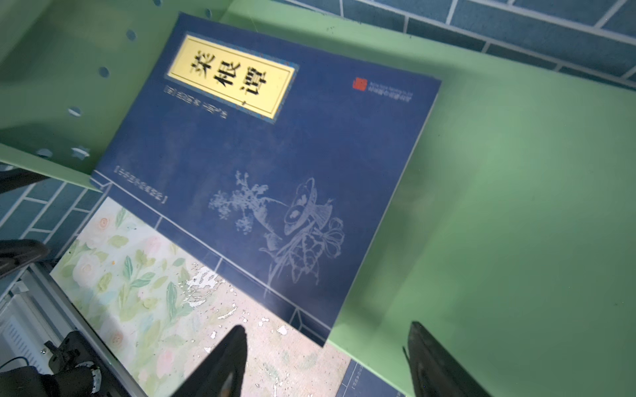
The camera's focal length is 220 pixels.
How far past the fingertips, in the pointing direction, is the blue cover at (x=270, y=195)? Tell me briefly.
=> Roughly 4.5 cm.
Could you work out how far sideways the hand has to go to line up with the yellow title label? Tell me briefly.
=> Maybe 4.5 cm left.
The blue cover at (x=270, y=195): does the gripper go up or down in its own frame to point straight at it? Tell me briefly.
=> Go up.
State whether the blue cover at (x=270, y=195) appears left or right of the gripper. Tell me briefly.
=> Hmm, left.
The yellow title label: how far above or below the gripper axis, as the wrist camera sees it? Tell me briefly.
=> Shift 9.2 cm up to line up.
